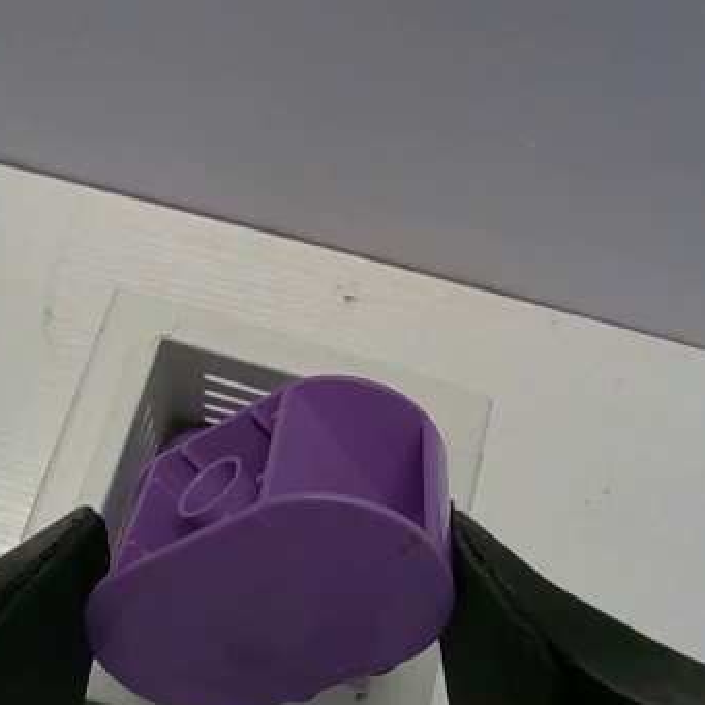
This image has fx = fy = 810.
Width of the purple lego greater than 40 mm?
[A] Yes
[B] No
[A]

